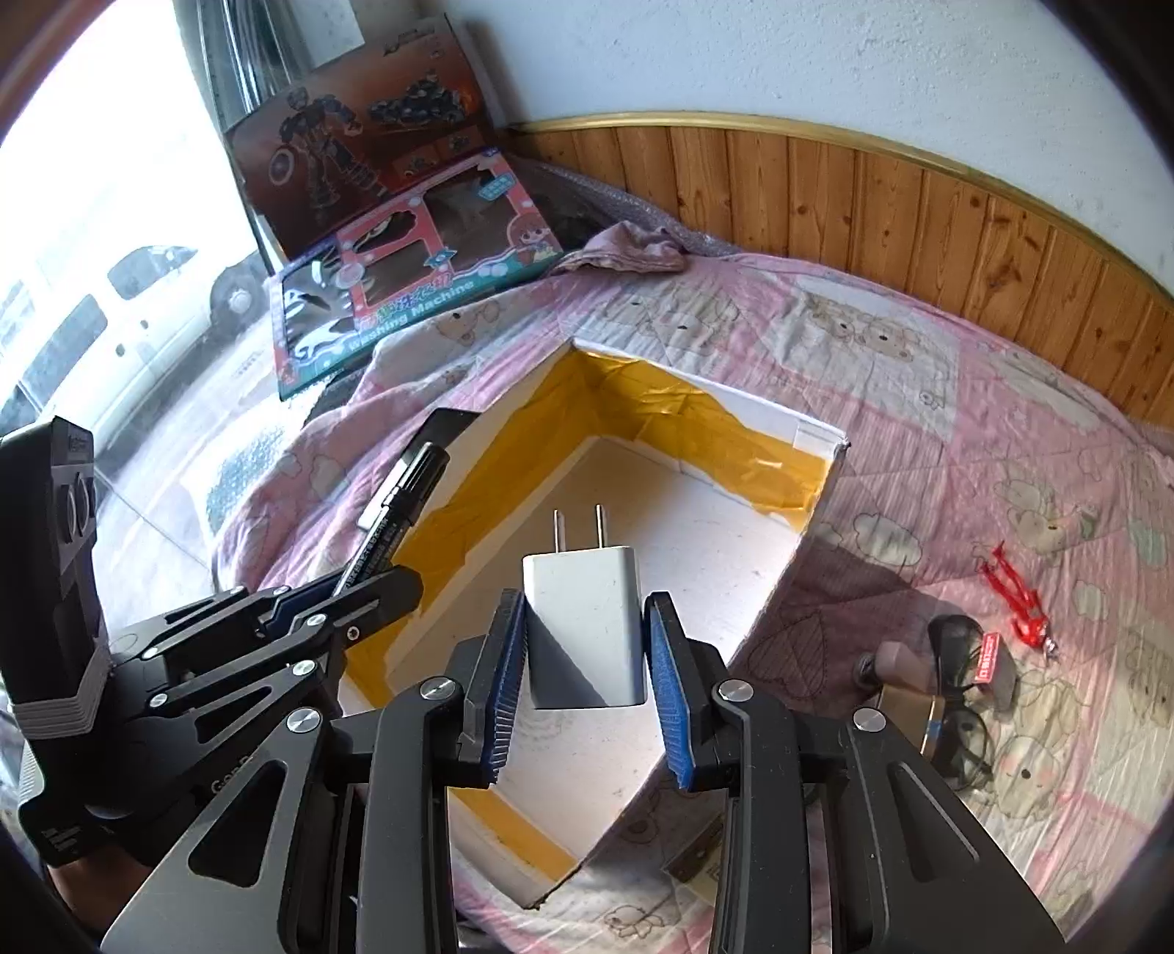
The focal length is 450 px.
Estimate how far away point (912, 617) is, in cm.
27.1
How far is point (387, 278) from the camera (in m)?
0.61
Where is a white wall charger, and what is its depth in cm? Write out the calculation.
Pixel: (580, 594)
Endpoints: (528, 610), (640, 603)
Size in pixels = √((640 - 528)² + (610 - 603)²) = 112 px
Actual size ≈ 2.9 cm
Depth = focal length × actual size / size in pixels = 450 × 2.9 / 112 = 11.7 cm
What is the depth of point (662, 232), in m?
0.63
